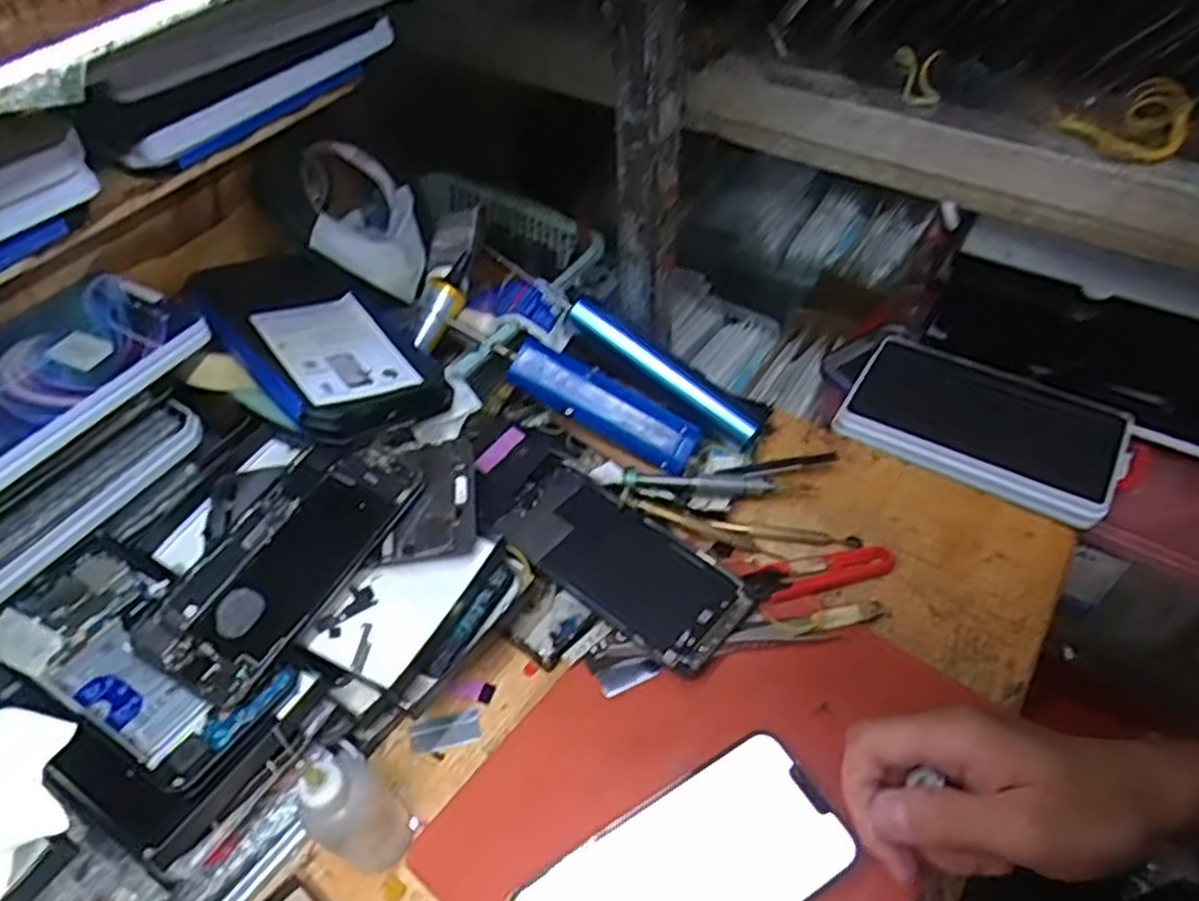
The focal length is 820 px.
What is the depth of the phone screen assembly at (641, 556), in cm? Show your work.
Opposite edges: (526, 494), (726, 639)
True span across the view ≈ 15.2 cm
Span in pixels = sqrt((726 - 526)^2 + (639 - 494)^2) = 247 px
Distance from the camera = focal length * true span / span in pixels = 820 * 15.2 / 247 = 50.5 cm
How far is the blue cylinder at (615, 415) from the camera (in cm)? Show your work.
Opposite edges: (515, 356), (693, 456)
True span across the view ≈ 13.6 cm
Span in pixels = sqrt((693 - 515)^2 + (456 - 356)^2) = 204 px
Distance from the camera = focal length * true span / span in pixels = 820 * 13.6 / 204 = 54.7 cm
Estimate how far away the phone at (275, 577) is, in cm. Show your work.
Opposite edges: (369, 448), (169, 673)
True span across the view ≈ 16.2 cm
Span in pixels = sqrt((369 - 169)^2 + (673 - 448)^2) = 301 px
Distance from the camera = focal length * true span / span in pixels = 820 * 16.2 / 301 = 44.1 cm
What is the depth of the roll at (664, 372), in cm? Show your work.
Opposite edges: (572, 305), (757, 438)
True span across the view ≈ 15.8 cm
Span in pixels = sqrt((757 - 572)^2 + (438 - 305)^2) = 228 px
Distance from the camera = focal length * true span / span in pixels = 820 * 15.8 / 228 = 56.8 cm
